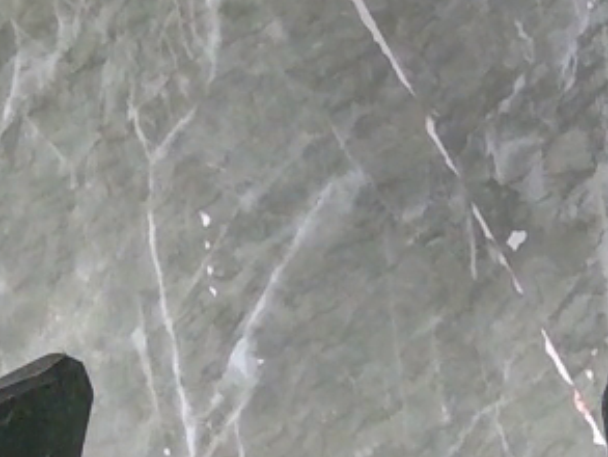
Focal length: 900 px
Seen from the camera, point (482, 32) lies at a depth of 37.7cm.
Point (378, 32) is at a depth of 38.4cm.
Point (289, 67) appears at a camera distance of 38.7cm.
